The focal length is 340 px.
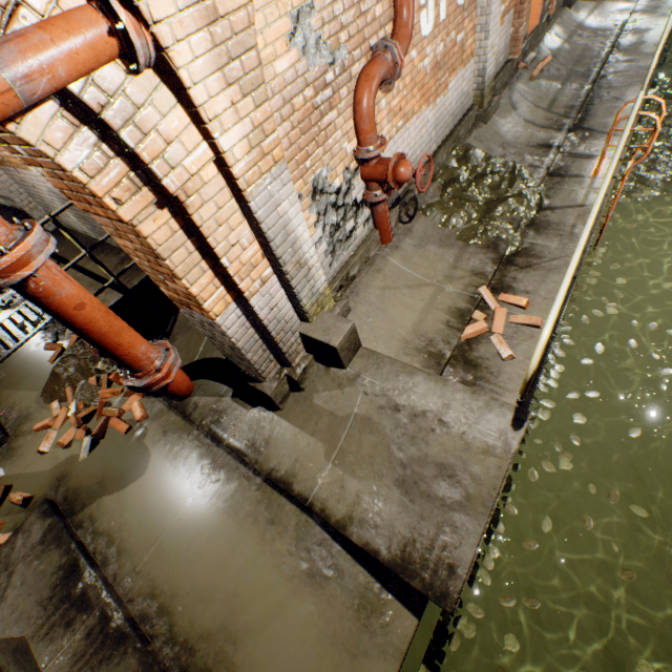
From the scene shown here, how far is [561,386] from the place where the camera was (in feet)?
25.6

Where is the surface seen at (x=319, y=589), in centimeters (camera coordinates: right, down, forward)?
(-15, 229, 303)

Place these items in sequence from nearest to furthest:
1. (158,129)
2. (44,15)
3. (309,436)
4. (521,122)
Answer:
(44,15), (158,129), (309,436), (521,122)

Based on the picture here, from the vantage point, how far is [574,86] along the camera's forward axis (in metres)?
6.26

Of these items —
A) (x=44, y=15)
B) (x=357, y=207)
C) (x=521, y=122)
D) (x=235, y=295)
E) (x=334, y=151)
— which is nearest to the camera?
(x=44, y=15)

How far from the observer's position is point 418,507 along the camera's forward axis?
297 centimetres

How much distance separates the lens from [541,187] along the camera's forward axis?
16.3 ft

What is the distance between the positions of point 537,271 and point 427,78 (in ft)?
9.18

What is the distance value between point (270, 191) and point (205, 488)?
321cm

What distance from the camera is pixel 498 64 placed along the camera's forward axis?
604cm

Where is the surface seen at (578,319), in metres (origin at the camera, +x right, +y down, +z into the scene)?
(6.20, -0.42, 8.60)

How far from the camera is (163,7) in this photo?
1.55m

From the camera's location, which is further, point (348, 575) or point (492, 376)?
point (492, 376)

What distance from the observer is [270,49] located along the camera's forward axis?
7.90ft

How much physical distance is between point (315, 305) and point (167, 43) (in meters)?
2.27

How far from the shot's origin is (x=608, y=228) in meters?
10.1

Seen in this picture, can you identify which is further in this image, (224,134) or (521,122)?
(521,122)

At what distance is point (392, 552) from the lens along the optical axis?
286 cm

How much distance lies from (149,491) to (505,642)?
399 centimetres

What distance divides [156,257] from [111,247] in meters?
4.29

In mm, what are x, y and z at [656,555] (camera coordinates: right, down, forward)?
(5851, 4013, 6129)

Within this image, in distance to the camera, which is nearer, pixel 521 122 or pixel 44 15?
pixel 44 15

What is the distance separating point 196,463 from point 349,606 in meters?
2.22
